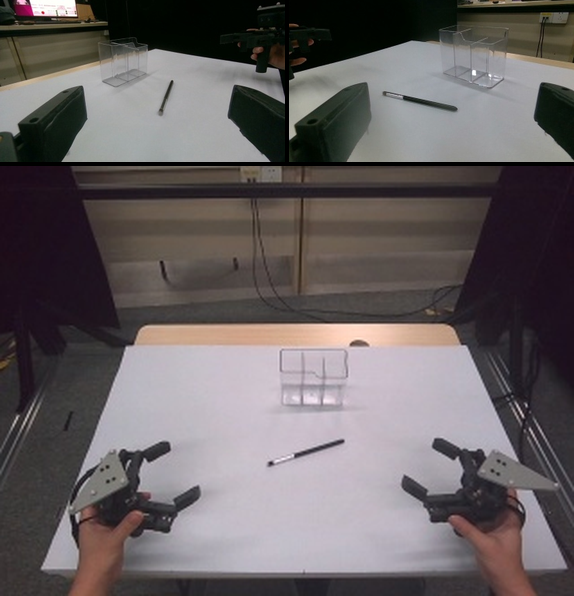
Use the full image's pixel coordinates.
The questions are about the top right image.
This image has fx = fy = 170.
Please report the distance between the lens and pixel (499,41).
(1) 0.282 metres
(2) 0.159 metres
1
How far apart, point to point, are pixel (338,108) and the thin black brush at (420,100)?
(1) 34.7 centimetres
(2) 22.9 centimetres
2
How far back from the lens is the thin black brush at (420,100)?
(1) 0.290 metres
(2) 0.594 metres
1
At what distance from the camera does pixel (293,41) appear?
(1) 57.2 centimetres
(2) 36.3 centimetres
2
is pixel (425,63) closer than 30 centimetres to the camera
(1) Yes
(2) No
2
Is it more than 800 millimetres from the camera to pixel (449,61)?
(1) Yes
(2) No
2
